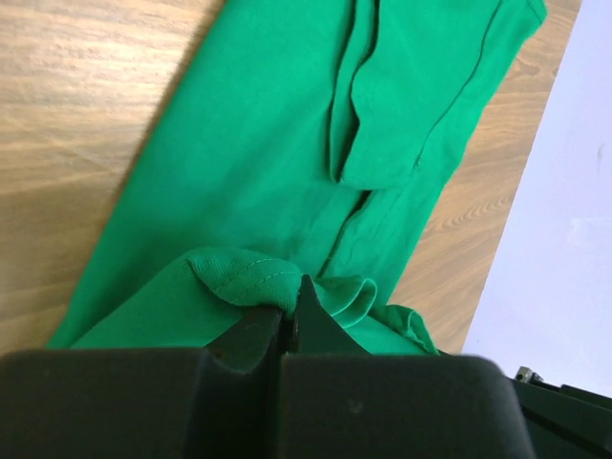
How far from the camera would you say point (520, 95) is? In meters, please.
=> Roughly 0.425 meters from the viewpoint.
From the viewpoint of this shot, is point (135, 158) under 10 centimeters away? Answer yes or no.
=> No.
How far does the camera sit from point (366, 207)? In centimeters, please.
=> Its depth is about 26.8 centimeters.
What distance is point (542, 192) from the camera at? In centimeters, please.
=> Looks like 55.1 centimeters.
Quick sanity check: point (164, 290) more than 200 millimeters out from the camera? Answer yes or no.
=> No.
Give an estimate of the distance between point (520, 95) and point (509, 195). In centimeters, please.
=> About 15.8 centimeters apart.
